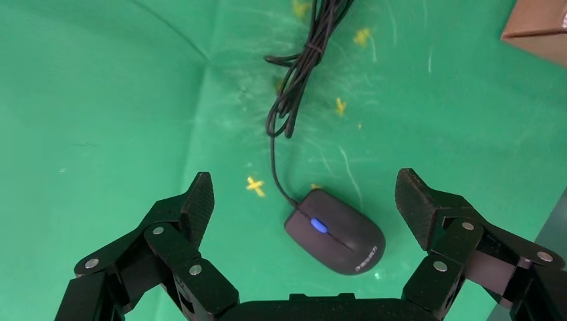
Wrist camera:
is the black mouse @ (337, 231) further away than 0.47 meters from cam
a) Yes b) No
b
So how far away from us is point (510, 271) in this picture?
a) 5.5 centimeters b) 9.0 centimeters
b
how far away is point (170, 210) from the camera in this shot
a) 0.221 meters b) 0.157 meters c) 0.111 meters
c
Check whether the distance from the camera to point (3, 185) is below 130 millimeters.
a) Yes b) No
b
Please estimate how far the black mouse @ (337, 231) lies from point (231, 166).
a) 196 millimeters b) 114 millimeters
b
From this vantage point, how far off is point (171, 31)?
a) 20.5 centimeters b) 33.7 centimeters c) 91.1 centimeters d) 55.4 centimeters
a
